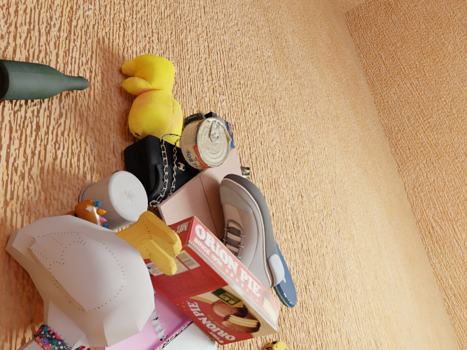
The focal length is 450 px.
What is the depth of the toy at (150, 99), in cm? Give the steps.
Edges: (154, 55), (168, 142)
Real span ≈ 17.1 cm
Apparent span = sqrt((168 - 154)^2 + (142 - 55)^2) = 88 px
Depth = focal length * real span / apparent span = 450 * 17.1 / 88 = 87.4 cm
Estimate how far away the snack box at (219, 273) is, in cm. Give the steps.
Edges: (169, 225), (275, 332)
Real span ≈ 23.4 cm
Apparent span = sqrt((275 - 169)^2 + (332 - 225)^2) = 151 px
Depth = focal length * real span / apparent span = 450 * 23.4 / 151 = 69.7 cm
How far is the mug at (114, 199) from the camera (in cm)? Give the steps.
Edges: (94, 182), (136, 221)
Real span ≈ 8.9 cm
Apparent span = sqrt((136 - 94)^2 + (221 - 182)^2) = 57 px
Depth = focal length * real span / apparent span = 450 * 8.9 / 57 = 70.3 cm
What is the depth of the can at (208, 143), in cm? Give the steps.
Edges: (205, 118), (205, 168)
Real span ≈ 8.7 cm
Apparent span = 168 - 118 = 50 px
Depth = focal length * real span / apparent span = 450 * 8.7 / 50 = 78.3 cm
